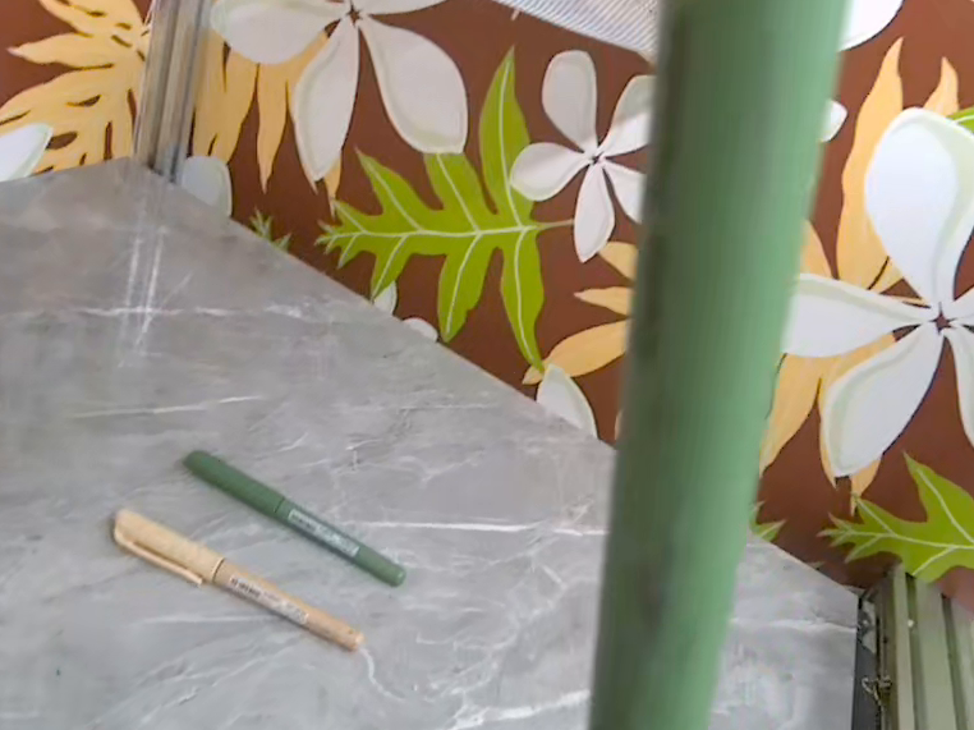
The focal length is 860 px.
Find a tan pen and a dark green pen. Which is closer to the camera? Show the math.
Tan pen: at (151, 540), depth: about 43.1 cm
Dark green pen: at (202, 465), depth: about 48.7 cm
Compare the depths: 43.1 < 48.7
Closer: tan pen
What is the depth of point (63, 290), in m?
0.581
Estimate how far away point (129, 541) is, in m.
0.430
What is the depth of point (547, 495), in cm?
60.0
